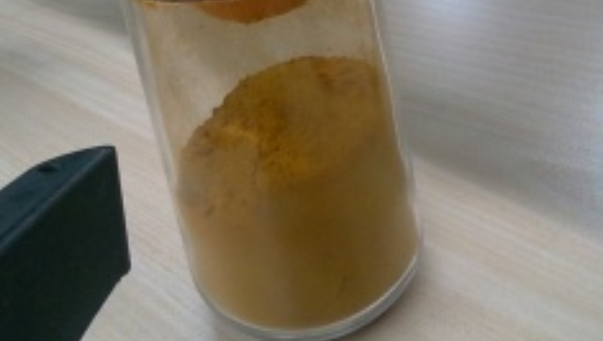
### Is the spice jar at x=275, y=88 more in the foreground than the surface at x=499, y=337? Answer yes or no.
Yes.

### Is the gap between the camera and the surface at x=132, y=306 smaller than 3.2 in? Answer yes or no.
No.

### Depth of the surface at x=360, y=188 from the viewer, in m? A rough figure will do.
Depth: 0.15 m.

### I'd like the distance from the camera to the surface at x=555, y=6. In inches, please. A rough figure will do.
Depth: 13 in.

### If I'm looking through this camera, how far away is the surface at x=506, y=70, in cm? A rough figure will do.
28 cm or so.

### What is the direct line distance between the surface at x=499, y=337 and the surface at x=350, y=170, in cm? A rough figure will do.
approx 7 cm

